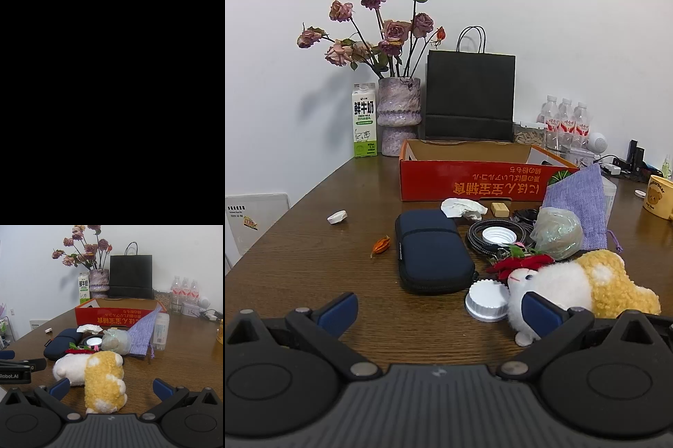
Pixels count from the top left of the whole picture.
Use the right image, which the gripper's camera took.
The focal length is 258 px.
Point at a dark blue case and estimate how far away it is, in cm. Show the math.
Pixel: (432, 251)
Opposite edges: (397, 254), (467, 248)
Size in pixels = sqrt((467 - 397)**2 + (254 - 248)**2) = 70 px
Physical size ~ 6.9 cm
Depth = focal length * physical size / size in pixels = 258 * 6.9 / 70 = 25.4 cm
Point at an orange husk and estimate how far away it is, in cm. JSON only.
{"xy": [380, 246], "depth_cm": 28.9}
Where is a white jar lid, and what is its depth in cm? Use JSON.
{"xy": [486, 301], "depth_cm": 20.7}
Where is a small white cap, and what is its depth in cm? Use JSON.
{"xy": [337, 217], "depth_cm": 34.8}
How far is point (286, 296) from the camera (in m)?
0.221
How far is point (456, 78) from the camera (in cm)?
63.8
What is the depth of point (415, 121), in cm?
69.7
